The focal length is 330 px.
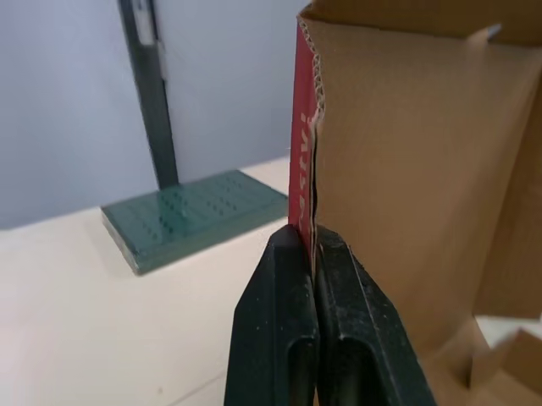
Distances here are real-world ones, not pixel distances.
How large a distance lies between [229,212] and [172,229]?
0.080m

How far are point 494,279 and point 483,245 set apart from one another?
3.3cm

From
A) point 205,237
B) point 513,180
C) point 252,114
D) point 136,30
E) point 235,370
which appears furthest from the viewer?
point 252,114

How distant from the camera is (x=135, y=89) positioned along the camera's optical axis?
0.641 metres

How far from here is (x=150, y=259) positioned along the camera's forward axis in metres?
0.378

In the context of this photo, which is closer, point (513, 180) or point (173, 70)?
point (513, 180)

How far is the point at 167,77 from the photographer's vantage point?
0.687m

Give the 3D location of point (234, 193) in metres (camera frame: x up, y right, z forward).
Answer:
(0.016, -0.060, 0.509)

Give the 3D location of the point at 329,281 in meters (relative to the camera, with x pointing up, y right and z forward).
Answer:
(-0.015, 0.011, 0.067)

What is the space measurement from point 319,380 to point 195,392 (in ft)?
0.750

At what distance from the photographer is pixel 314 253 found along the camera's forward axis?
0.239 ft

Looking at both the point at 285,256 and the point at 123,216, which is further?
the point at 123,216

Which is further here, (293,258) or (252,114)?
(252,114)

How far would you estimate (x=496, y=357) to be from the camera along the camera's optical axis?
24.7 cm

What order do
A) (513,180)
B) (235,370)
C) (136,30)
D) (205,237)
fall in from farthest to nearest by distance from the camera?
1. (136,30)
2. (205,237)
3. (513,180)
4. (235,370)

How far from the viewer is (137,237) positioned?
400 mm

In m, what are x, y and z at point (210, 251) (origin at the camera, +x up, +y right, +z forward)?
(-0.060, -0.079, 0.419)

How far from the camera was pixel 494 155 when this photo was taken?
0.215 m

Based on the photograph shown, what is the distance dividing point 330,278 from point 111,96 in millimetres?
673

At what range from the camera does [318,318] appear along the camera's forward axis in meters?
0.064

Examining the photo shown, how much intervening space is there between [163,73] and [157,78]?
3.1cm

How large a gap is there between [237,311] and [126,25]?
676 millimetres

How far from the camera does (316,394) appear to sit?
0.210ft
